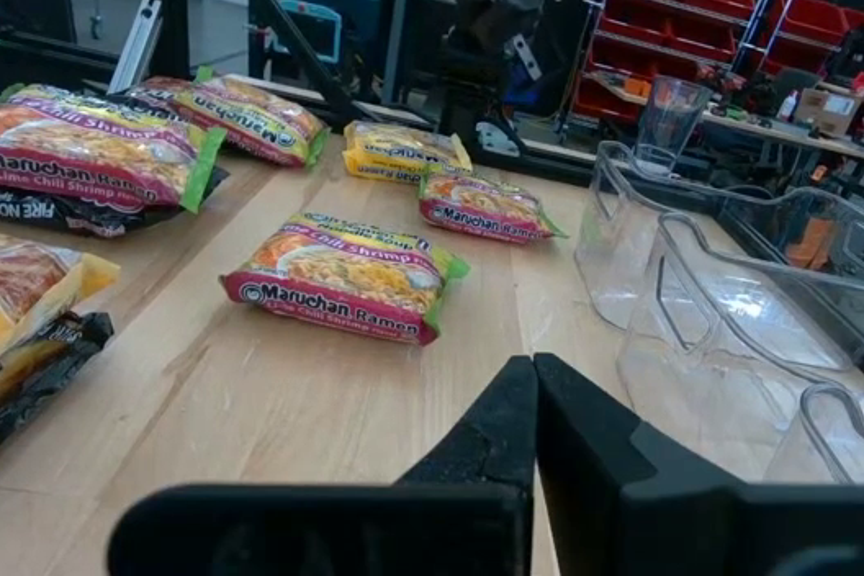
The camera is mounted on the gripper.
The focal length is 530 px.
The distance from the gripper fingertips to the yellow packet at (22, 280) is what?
Distance is 0.218m.
